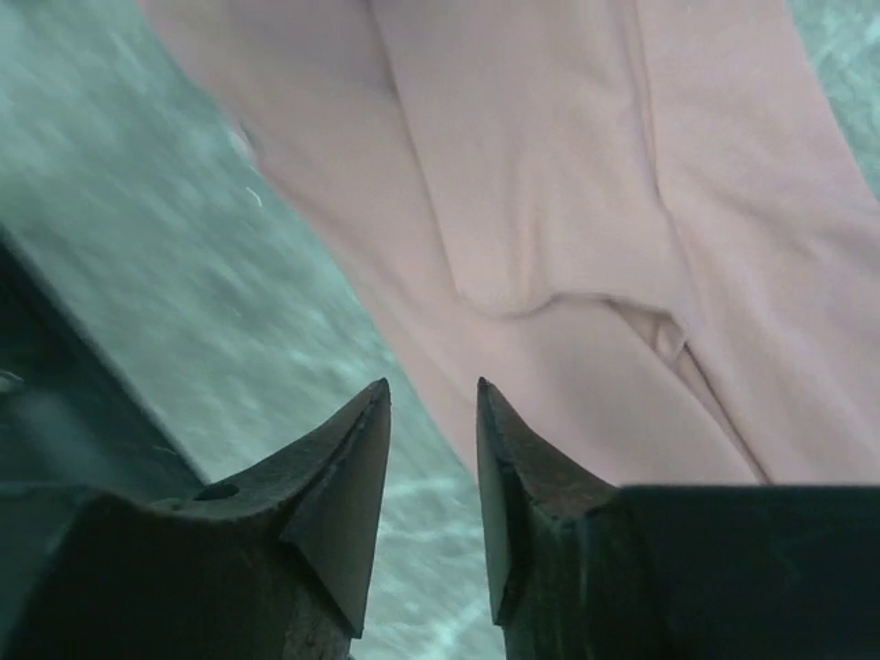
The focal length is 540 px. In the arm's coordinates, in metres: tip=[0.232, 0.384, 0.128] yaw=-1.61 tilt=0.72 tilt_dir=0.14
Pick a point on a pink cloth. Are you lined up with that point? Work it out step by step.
Pink cloth: pixel (600, 206)
Spot straight below the gripper: (478, 327)
Gap right in the image ≈ 0.053 m
Gap up in the image ≈ 0.055 m
Image right, in the arm's axes = (cos(yaw), sin(yaw)) = (cos(-1.61), sin(-1.61)) = (-0.039, -0.999)
Image up, in the arm's axes = (-sin(yaw), cos(yaw)) = (0.999, -0.039)
Move = gap right × image right + gap up × image up = 0.053 × (-0.039, -0.999) + 0.055 × (0.999, -0.039) = (0.053, -0.055) m
New position = tip + move = (0.232, 0.384) + (0.053, -0.055) = (0.285, 0.329) m
Length of the move = √(0.053² + (-0.055)²) = 0.076 m
Lined up (within 0.02 m)? 0.076 ≥ 0.02, so no
